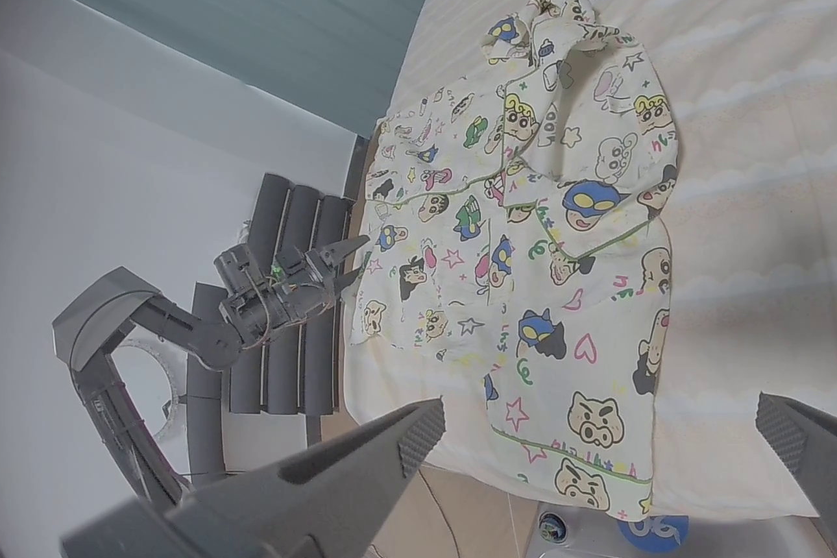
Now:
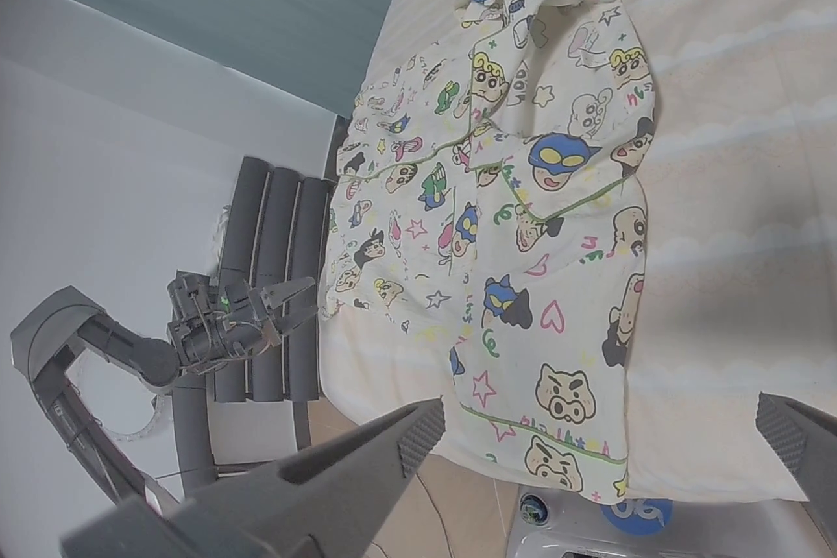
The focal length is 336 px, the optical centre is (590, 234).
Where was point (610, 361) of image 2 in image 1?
[641, 390]
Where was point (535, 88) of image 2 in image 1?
[563, 129]
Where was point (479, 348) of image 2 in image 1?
[514, 375]
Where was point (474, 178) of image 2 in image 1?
[506, 212]
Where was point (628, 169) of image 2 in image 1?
[653, 211]
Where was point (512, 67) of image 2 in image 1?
[543, 109]
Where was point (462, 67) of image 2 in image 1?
[491, 104]
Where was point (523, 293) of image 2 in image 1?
[559, 326]
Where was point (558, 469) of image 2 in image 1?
[586, 489]
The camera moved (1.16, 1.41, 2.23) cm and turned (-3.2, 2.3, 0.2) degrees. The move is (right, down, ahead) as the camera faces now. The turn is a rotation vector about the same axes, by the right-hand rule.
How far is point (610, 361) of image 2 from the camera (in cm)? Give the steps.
In image 1: (641, 390)
Lens distortion: too large to triangulate
Estimated depth ≈ 20.8 cm
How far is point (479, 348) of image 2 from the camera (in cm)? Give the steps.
In image 1: (514, 375)
Lens distortion: small
With the camera's turn undone = (514, 375) rotated by (3.2, -2.3, -0.2) degrees = (502, 355)
Disparity in x = 502 - 479 = 23 px
Pixels from centre = 502 - 590 = -88 px
Depth = (focal length * move right - pixels from centre * move ahead) / disparity = (336 * 1.16 - (-88) * 2.23) / 23 = (389.76 - (-196.24)) / 23 = 586 / 23 = 25.5 cm
